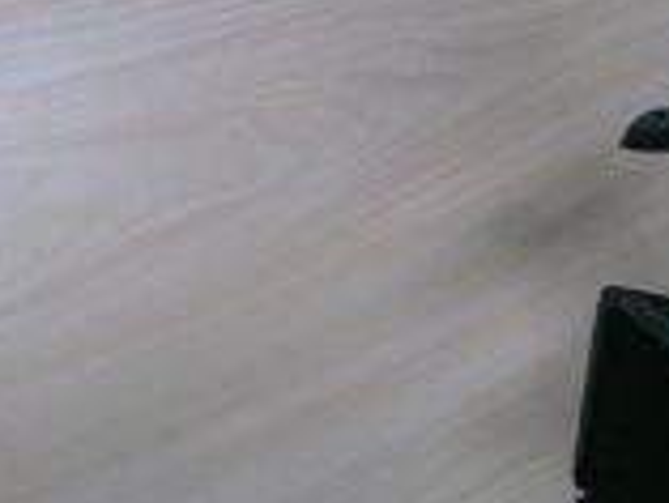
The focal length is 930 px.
**Question:** How much distance separates the camera from the point at [377, 296]? Measure in inches. Round it. Reply in plain English.
**Answer:** The camera is 16 in from the point at [377, 296].

**Question:** Using depth, how far is the point at [193, 424] from the point at [377, 296]? Measure in inches. Round it. Reply in plain English.
**Answer:** Around 4 in, point to point.

**Question:** distance camera the point at [176, 441]
Measure in inches. Round it. Reply in plain English.
**Answer:** Somewhere near 14 in.

**Question:** distance the point at [347, 91] and the point at [87, 475]
Measure in inches. Round it. Reply in plain English.
**Answer:** 8 in or so.

**Question:** What is the direct line distance between the point at [300, 304] and the point at [176, 441]? Measure in inches. Round it. Reply in plain English.
**Answer:** Roughly 3 in.

**Question:** Compute the depth of the point at [300, 304] in camera coordinates. Measure in inches. Round it. Reply in plain English.
**Answer:** Close to 15 in.

**Question:** I'd like the distance from the camera to the point at [347, 91]. Measure in inches. Round it. Reply in plain English.
**Answer:** Maybe 16 in.

